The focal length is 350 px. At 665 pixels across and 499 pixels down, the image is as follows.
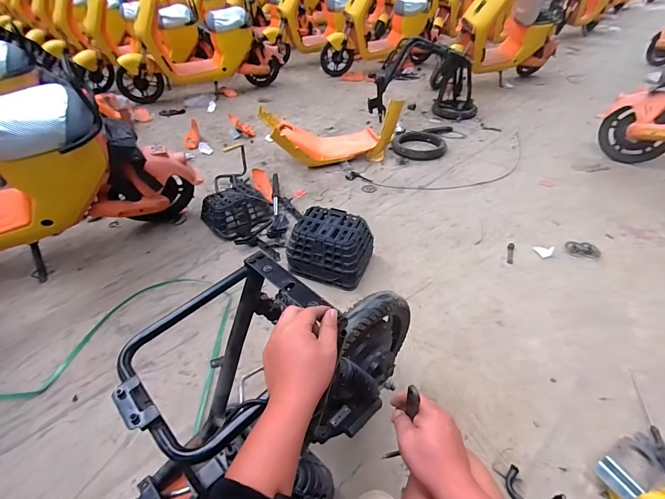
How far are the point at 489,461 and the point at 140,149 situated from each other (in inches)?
63.67

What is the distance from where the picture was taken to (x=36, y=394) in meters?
1.049

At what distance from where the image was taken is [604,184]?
6.393ft

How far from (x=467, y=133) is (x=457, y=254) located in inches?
52.67

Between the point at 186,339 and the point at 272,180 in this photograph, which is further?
the point at 272,180

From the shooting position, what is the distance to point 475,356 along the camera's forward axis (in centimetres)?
115.9

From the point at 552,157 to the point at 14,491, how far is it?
2899mm

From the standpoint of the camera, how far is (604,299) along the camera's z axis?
1.320m

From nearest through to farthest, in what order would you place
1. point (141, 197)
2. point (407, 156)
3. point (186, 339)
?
point (186, 339) < point (141, 197) < point (407, 156)

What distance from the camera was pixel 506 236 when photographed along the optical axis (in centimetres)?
163.3

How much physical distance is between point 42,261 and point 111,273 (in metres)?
0.326

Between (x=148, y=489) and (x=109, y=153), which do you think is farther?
(x=109, y=153)

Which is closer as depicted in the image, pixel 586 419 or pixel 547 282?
pixel 586 419

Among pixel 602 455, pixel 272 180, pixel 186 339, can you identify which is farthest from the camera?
pixel 272 180

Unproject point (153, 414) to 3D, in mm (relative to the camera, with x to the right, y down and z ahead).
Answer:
(-211, 195, 409)

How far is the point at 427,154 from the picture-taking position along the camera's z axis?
2.262 m

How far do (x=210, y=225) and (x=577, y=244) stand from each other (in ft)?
5.584

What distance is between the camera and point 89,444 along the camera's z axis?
95.0 cm

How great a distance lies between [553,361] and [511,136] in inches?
72.84

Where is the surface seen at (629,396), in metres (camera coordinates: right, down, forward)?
(0.891, 0.440, 1.037)

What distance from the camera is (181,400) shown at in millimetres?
1046

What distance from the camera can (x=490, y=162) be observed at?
2.193 metres

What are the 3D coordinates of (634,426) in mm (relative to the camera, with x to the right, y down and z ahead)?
(848, 498, 971)
